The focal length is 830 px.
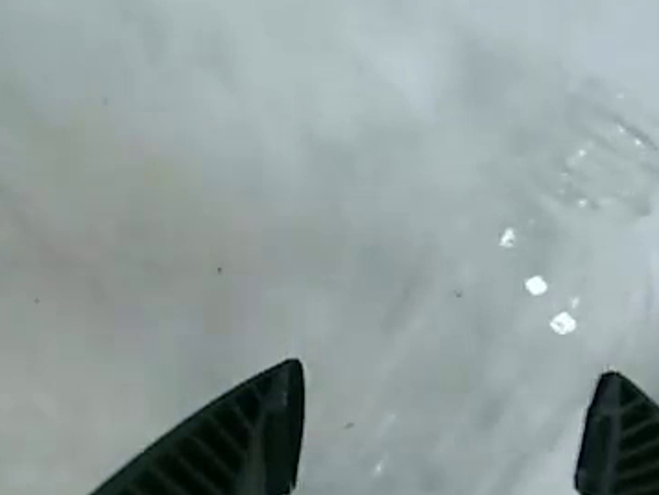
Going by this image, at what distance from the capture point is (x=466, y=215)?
5.85 inches

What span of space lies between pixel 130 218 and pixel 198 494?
2.60 inches

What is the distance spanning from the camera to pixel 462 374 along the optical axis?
0.162 metres

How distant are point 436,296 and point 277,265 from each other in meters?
0.030

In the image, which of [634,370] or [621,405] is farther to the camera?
[634,370]

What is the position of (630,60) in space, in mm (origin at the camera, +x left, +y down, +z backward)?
(-49, -30, -136)

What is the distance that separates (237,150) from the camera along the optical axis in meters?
0.148

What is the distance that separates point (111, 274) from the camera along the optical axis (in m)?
0.159

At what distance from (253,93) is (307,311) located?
4.2 cm

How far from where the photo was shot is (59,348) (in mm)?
167

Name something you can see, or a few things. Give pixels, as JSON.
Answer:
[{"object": "clear bottle", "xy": [517, 307]}]

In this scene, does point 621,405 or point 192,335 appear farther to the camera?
point 192,335

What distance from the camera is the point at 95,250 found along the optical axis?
6.21 inches

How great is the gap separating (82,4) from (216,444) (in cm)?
7.6

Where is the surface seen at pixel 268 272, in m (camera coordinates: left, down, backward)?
(0.011, 0.005, -0.157)

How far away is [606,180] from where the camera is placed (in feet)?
0.473

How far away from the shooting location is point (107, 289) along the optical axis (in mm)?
161
